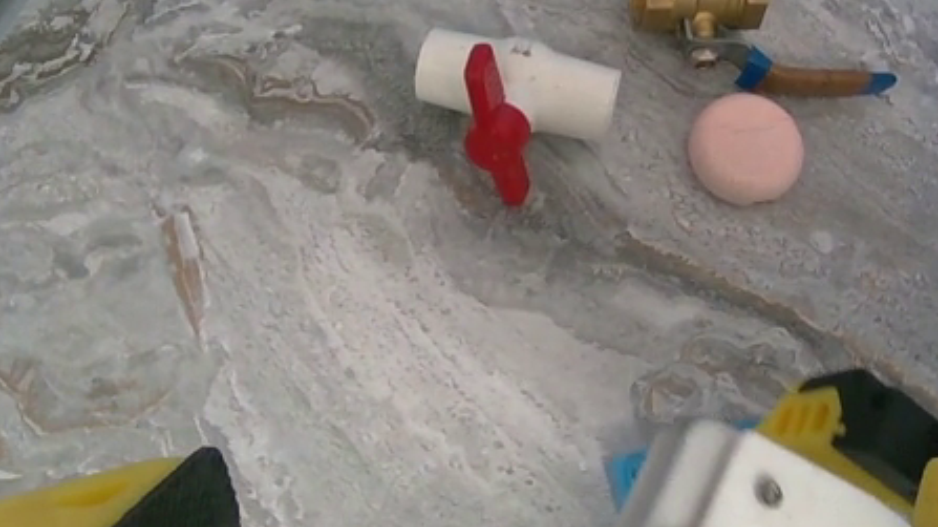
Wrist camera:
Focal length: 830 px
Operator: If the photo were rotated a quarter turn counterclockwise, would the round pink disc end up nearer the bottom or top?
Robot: top
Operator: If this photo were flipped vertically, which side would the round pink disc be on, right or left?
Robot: right
